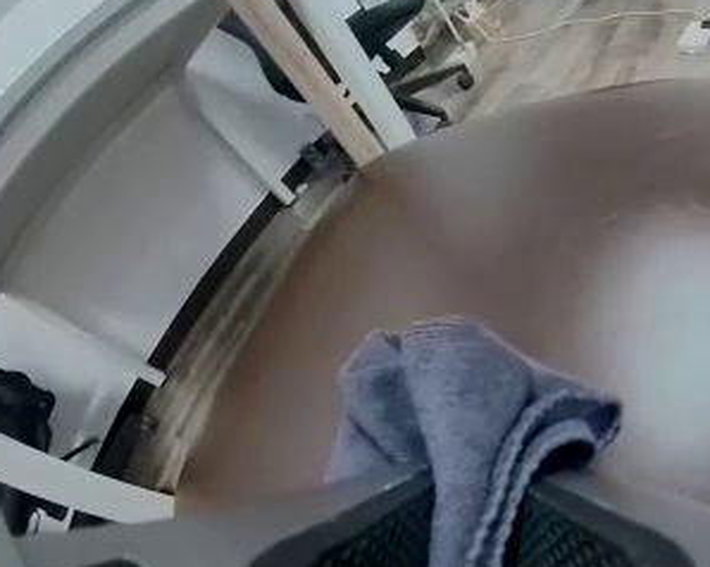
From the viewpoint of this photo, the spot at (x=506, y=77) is 1.190 m away.
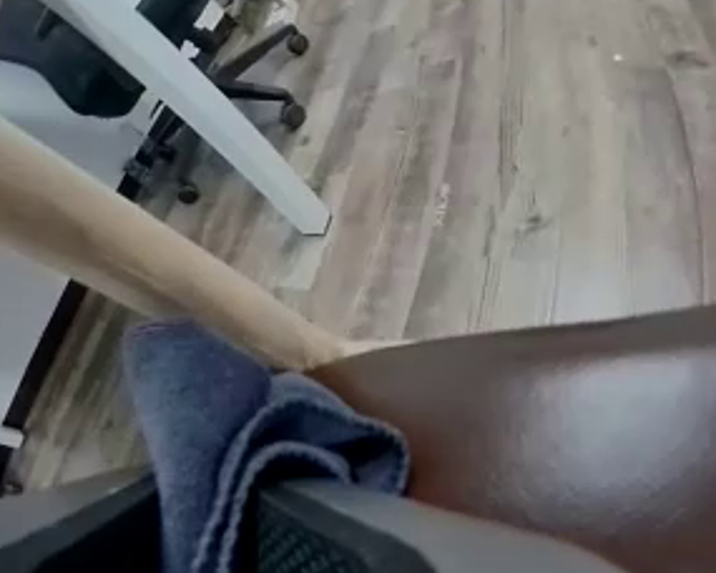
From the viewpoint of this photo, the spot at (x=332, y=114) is 0.914 m away.
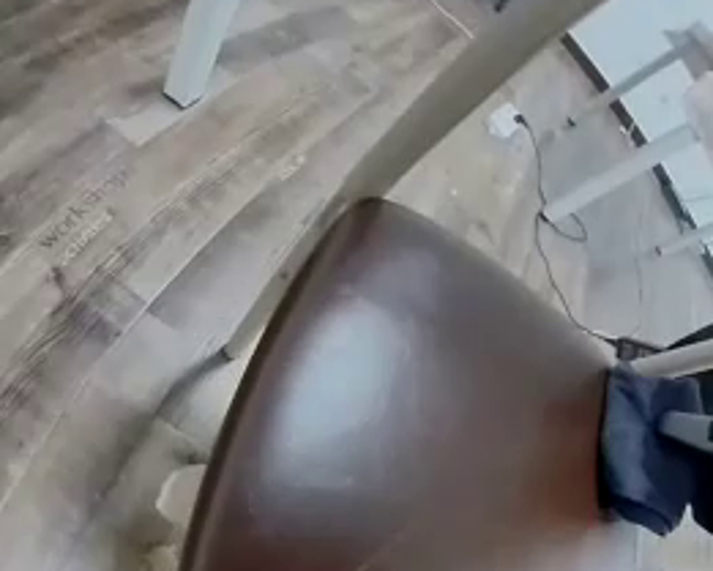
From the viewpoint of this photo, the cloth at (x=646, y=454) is 0.286 m away.
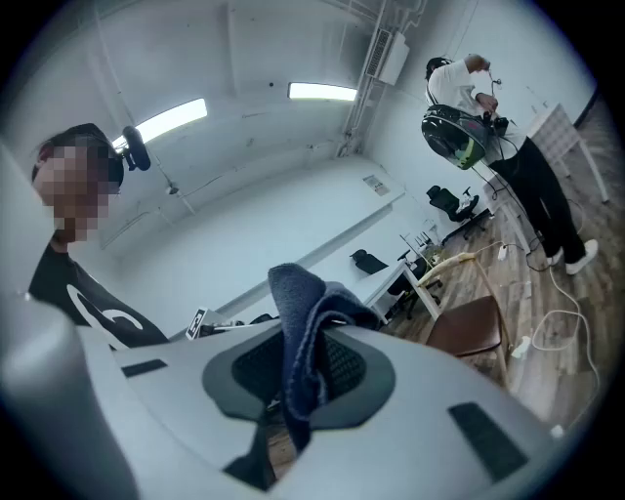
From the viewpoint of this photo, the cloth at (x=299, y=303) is 0.088 m away.
